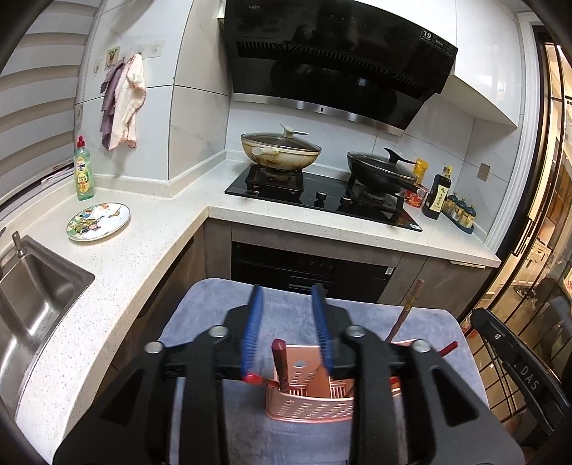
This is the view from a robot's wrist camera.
The patterned plate @ <98, 222> closer than the dark red chopstick @ <280, 368>? Format: JSON
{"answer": false}
Find the real distance, not the image one, between the pink slotted basket @ <307, 404> and the hob @ <321, 197>. Measure in centimetres. Format: JSON
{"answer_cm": 66.6}
Work out which of the hob @ <321, 197> and the grey cloth @ <214, 308> is closer to the camera. Format: JSON
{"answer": "grey cloth"}
I need the depth offset of pixel <231, 159> relative to pixel <328, 336>, please. Measure in centimetres. Format: JSON
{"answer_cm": 104.5}
Kindly provide the distance between the kitchen counter @ <150, 243> and pixel <344, 256>. Measure in centimetres. Format: JSON
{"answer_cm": 57.3}
